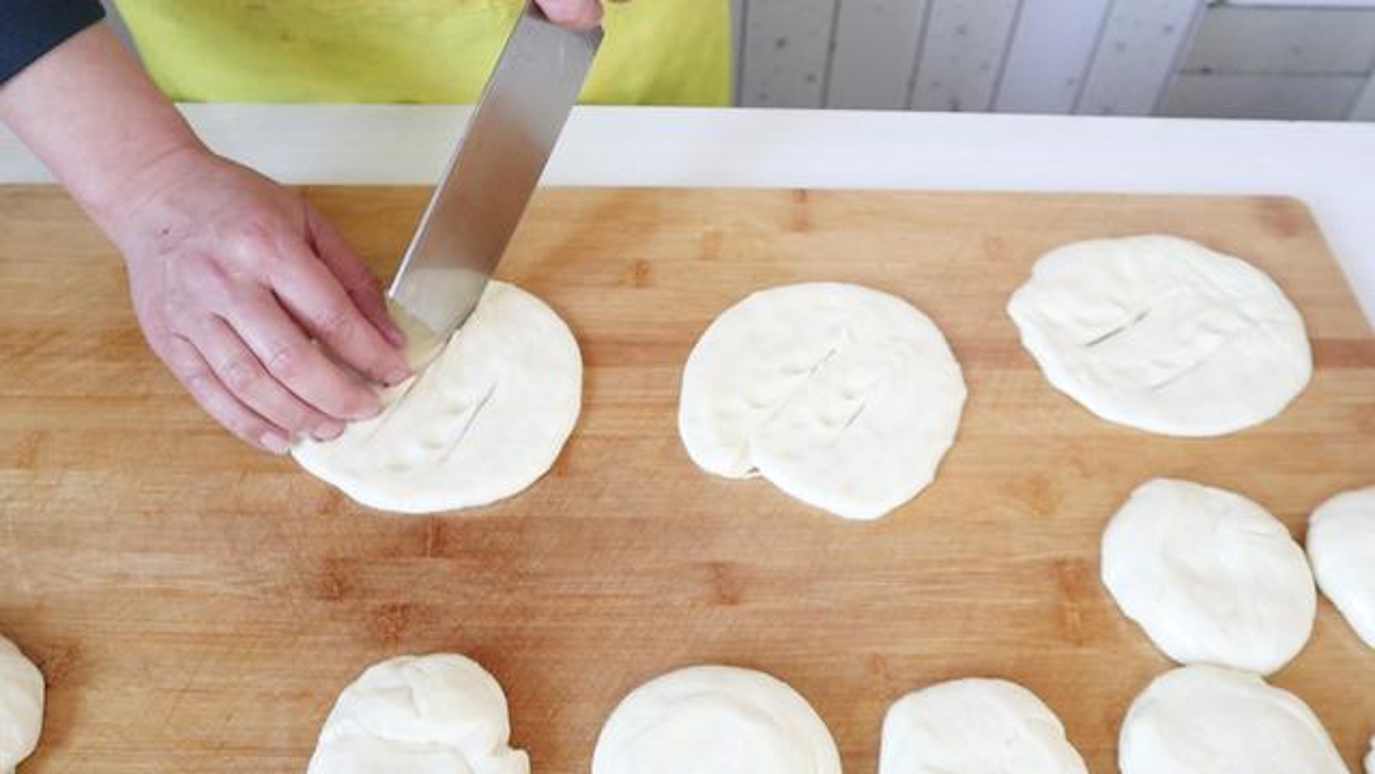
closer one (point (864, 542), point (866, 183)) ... point (864, 542)
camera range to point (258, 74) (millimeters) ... 822
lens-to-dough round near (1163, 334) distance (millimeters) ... 764
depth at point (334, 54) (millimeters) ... 806
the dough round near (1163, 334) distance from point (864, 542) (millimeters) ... 179
